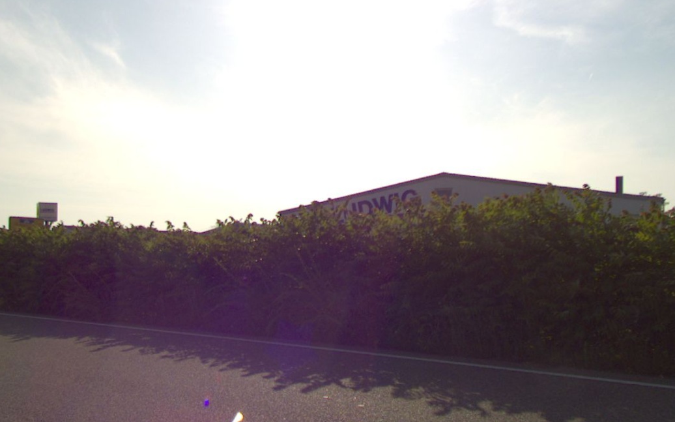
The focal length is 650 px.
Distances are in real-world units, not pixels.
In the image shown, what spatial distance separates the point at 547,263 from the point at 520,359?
4.32 ft

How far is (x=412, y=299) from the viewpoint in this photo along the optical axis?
1024 cm

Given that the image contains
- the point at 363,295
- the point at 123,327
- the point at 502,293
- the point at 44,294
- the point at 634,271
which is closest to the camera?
the point at 634,271

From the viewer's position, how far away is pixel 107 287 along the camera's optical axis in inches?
565

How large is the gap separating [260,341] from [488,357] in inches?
143

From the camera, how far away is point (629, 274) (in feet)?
28.6

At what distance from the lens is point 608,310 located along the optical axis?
29.0ft

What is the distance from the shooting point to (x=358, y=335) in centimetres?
1022

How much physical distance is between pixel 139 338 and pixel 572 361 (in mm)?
6763

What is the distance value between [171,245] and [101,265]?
2.24 metres

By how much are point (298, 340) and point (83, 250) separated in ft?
24.5

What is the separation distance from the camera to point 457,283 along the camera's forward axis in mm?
9984

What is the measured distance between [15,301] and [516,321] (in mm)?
12899

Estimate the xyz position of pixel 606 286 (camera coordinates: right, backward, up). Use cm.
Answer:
(346, -903, -96)

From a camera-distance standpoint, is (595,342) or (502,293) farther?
(502,293)

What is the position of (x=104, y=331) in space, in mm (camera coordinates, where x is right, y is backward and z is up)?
(-4509, -12029, -2259)

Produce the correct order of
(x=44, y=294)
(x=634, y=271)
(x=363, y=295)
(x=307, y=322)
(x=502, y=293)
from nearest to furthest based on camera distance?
(x=634, y=271) < (x=502, y=293) < (x=307, y=322) < (x=363, y=295) < (x=44, y=294)

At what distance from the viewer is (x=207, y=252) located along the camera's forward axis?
43.2 ft

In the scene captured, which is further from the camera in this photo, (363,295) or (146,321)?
(146,321)

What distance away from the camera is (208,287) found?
13.3 m

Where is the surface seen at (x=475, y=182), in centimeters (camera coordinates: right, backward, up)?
(1072, -5395, 211)

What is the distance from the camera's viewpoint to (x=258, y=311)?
1212 cm
